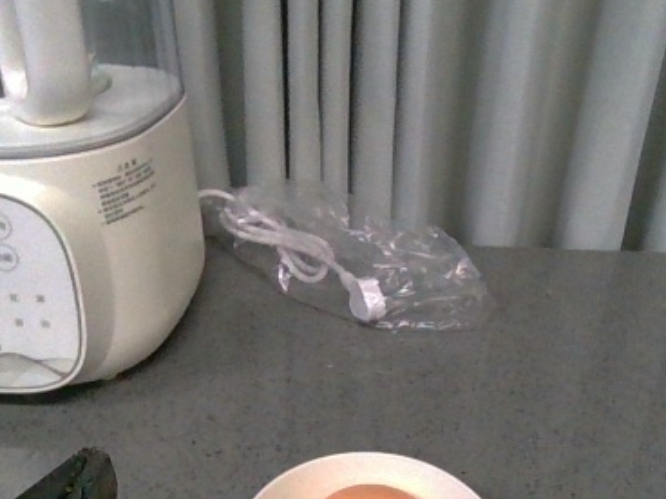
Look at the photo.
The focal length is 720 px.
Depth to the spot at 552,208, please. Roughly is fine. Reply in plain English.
The distance from the camera to the spot at 552,208 comes out to 696 mm.
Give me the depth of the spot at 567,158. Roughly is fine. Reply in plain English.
Measured from the camera, the spot at 567,158 is 673 mm away.
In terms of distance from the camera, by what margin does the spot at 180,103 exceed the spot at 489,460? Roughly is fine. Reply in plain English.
The spot at 180,103 sits deeper in the scene than the spot at 489,460, by 69 mm.
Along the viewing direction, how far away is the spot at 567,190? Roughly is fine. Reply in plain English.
From the lens, the spot at 567,190 is about 681 mm away.
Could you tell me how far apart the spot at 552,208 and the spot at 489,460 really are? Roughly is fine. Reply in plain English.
The distance of the spot at 552,208 from the spot at 489,460 is about 345 mm.
